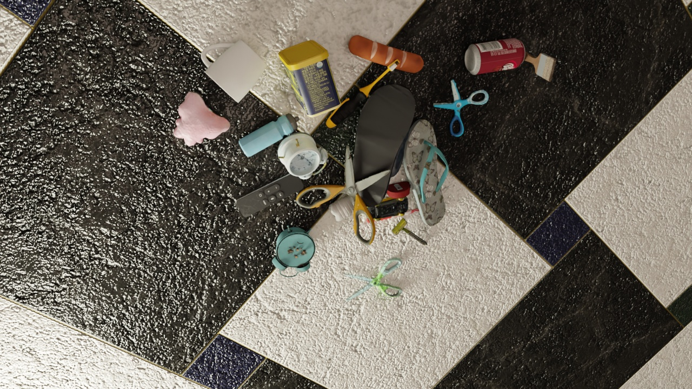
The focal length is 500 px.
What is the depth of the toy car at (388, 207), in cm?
115.2
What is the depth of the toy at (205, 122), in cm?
95.3
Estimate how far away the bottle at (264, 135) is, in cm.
100.4
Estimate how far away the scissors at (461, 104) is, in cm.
111.1
